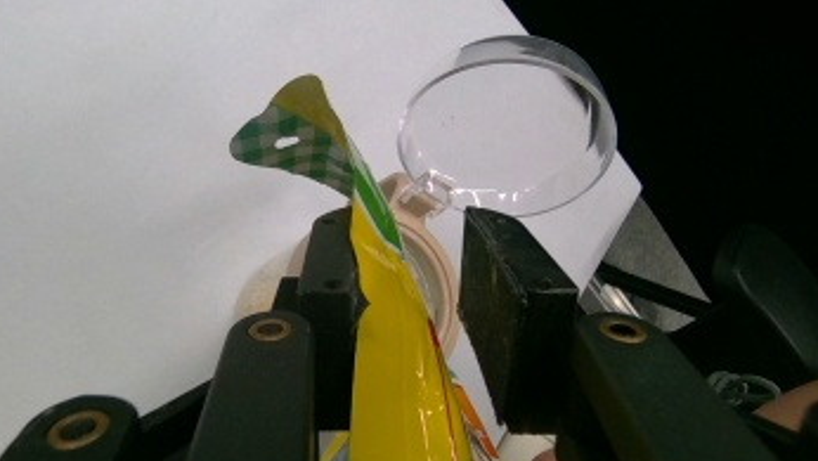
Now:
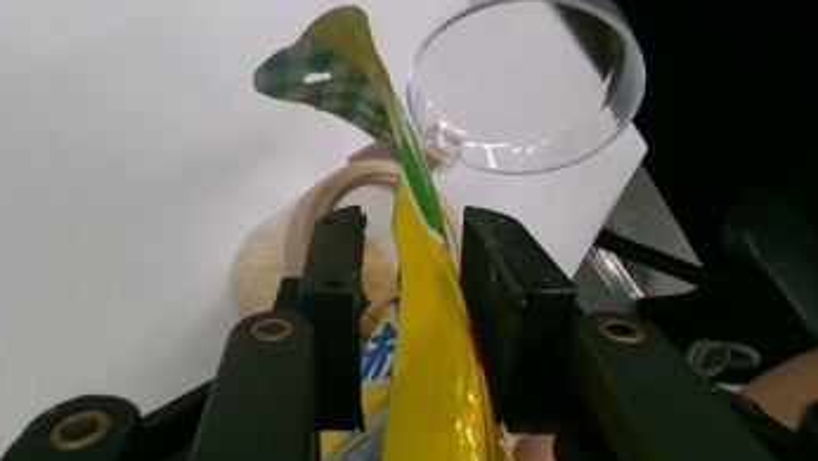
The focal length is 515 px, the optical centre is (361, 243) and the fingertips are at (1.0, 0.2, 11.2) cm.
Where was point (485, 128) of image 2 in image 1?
[474, 174]
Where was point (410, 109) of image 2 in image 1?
[401, 159]
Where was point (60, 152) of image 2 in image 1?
[74, 198]
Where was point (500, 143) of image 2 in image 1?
[486, 188]
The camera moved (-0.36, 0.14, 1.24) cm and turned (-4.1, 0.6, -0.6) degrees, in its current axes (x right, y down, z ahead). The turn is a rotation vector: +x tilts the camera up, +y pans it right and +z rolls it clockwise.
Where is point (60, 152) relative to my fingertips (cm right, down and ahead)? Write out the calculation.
Same point in image 1: (74, 198)
Lens distortion: small
With the camera's turn undone = (74, 198) rotated by (4.1, -0.6, 0.6) degrees = (65, 157)
Shift in x = 65 − 60 = 5 px, too small to triangulate
Depth ≈ 23.7 cm
Right of the camera ≈ -14.0 cm
Down from the camera ≈ -4.3 cm
Offset = (right, down, depth) − fingertips = (-14.0, -4.3, 23.7) − (1.0, 0.2, 11.2) = (-15.0, -4.5, 12.5) cm
If I closed now, would that point be between the fingertips? no
